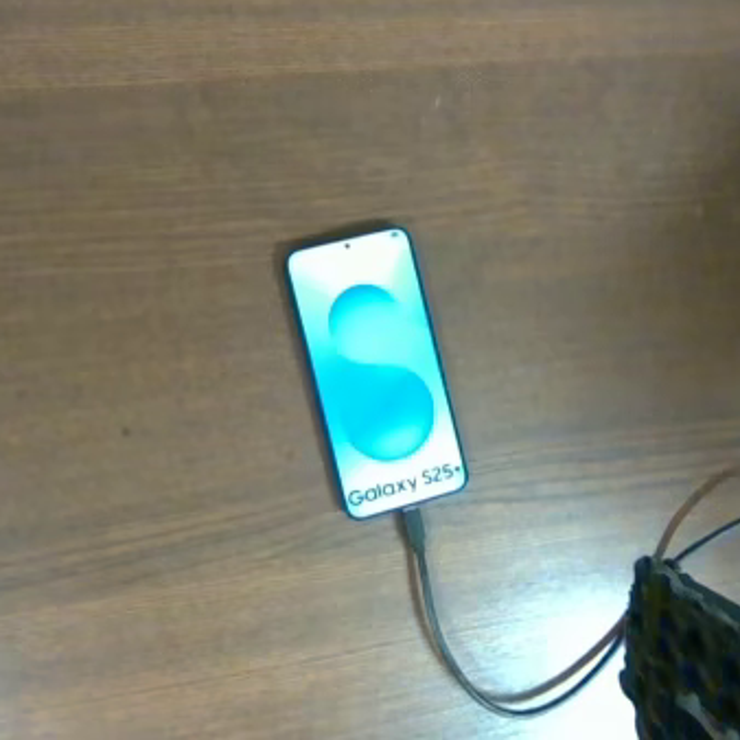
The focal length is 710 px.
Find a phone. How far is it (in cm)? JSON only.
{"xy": [353, 276], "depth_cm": 40.6}
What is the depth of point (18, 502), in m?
0.38
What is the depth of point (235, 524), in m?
0.40
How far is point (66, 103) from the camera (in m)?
0.39
